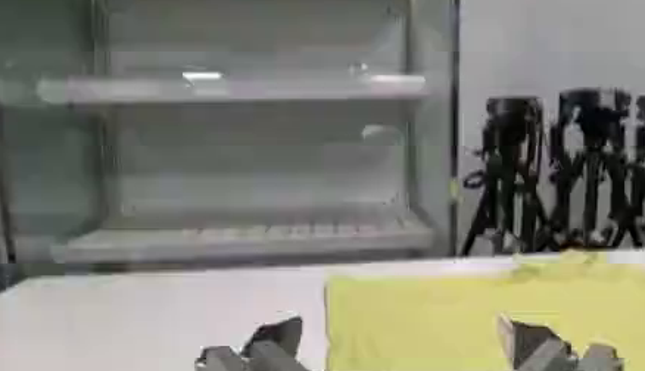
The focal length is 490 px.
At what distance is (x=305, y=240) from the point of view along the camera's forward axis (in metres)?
1.166

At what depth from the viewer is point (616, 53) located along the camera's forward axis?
1723 mm

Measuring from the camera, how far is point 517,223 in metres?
1.250

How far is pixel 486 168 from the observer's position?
139.9cm

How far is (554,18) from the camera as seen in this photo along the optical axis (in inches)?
66.96

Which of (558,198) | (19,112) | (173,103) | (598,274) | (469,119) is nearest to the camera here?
(598,274)

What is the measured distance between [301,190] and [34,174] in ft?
2.274

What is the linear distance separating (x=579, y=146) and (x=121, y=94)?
1.229 metres

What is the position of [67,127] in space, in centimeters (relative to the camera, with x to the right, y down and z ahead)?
(-65.4, -14.8, 133.1)

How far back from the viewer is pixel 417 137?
4.523 ft

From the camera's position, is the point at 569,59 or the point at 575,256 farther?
the point at 569,59

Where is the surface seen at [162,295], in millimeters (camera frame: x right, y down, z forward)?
(-207, 144, 653)

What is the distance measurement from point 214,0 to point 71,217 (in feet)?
2.412

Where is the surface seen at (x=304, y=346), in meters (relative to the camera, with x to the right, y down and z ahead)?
(-0.018, 0.160, 0.479)

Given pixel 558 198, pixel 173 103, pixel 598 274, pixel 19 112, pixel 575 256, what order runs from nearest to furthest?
1. pixel 598 274
2. pixel 575 256
3. pixel 19 112
4. pixel 558 198
5. pixel 173 103

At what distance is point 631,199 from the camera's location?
1.463 metres

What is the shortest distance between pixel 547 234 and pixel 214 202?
981mm

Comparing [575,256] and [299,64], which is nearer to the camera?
[575,256]

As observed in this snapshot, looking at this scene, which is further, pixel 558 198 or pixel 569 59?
pixel 569 59

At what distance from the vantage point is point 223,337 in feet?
1.674

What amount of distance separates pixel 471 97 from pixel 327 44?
1.835 ft

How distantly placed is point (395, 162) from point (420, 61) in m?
0.341

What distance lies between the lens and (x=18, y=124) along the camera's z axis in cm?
111.9
